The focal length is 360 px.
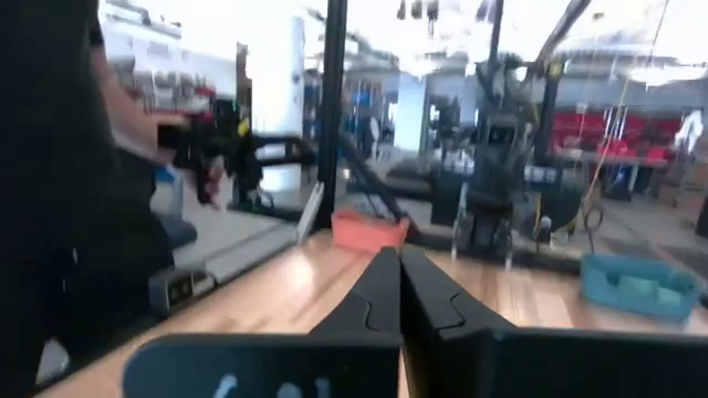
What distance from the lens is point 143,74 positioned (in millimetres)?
3810

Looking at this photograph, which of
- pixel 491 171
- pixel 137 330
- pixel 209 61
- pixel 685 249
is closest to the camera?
pixel 137 330

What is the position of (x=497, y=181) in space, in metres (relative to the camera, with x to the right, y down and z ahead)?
(0.220, -0.031, 0.563)

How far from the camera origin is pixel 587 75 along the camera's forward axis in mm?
4140

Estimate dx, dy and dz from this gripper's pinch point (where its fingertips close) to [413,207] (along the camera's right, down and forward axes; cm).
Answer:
(17.7, 0.2, 111.4)

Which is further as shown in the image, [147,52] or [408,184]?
[147,52]

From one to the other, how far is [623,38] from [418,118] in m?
2.411

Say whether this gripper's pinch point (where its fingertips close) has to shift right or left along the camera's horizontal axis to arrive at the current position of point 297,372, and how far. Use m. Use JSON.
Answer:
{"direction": "left", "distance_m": 0.017}

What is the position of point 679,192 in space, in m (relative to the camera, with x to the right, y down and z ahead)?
(3.705, -0.097, 4.069)

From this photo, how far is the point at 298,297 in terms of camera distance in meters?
0.534

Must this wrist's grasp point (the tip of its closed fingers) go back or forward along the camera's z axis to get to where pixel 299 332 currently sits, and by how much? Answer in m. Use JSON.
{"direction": "forward", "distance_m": 0.340}

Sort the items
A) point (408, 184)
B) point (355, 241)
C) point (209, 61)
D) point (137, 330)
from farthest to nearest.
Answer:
point (209, 61)
point (408, 184)
point (355, 241)
point (137, 330)

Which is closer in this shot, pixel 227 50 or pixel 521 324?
pixel 521 324

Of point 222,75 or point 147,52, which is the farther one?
point 222,75

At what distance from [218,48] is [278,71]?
76.0 centimetres

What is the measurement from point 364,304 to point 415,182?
1192mm

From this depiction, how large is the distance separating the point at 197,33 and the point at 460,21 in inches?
122.75

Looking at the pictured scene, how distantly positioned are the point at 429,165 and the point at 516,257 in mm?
565

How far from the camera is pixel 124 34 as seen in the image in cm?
366.8

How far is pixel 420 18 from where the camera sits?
429.5 cm

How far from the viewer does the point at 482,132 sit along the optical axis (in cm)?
60.8

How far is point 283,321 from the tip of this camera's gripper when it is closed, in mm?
405

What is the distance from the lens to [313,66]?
457.7cm

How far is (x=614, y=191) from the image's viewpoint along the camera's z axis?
4.316 meters

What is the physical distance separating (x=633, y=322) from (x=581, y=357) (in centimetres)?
66.1

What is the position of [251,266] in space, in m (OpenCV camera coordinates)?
(-0.186, 0.115, 0.620)

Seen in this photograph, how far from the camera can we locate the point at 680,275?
0.591 m
